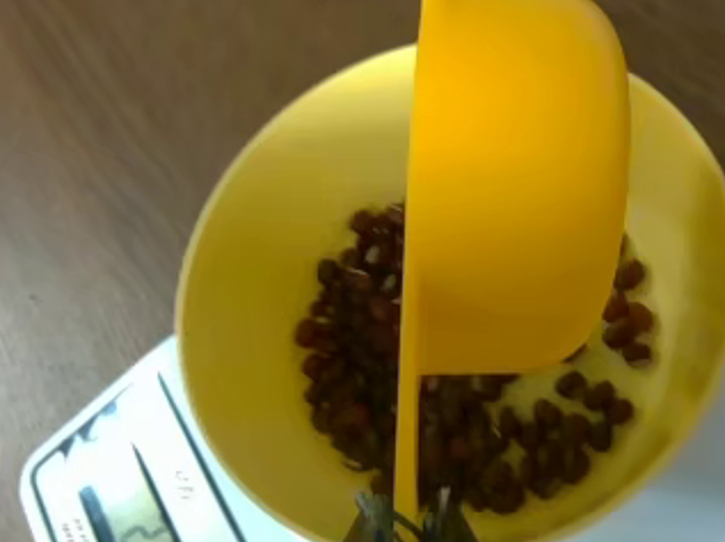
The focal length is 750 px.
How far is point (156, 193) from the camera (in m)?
0.297
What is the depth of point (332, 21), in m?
0.316
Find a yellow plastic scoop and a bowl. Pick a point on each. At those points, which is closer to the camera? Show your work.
Yellow plastic scoop: at (522, 124), depth: about 10.8 cm
Bowl: at (319, 165), depth: about 19.3 cm
Compare the depths: 10.8 < 19.3
Closer to the camera: yellow plastic scoop
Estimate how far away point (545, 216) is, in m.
0.108
